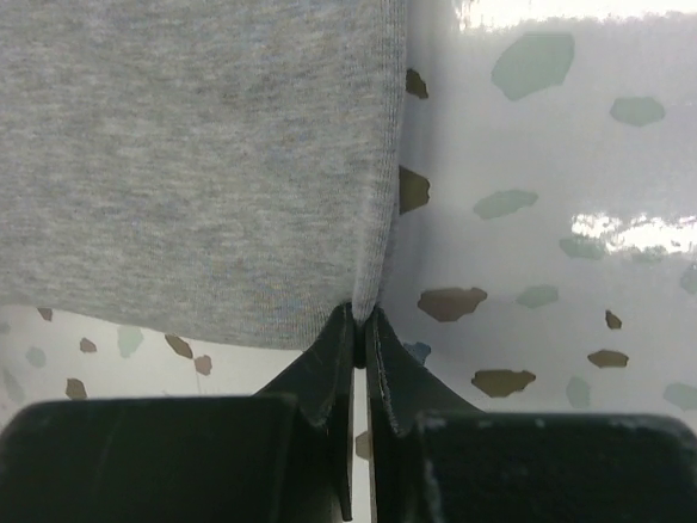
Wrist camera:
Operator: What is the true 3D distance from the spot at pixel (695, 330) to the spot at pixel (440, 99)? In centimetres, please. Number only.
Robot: 9.2
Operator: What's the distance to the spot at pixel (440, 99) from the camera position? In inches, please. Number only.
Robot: 4.8
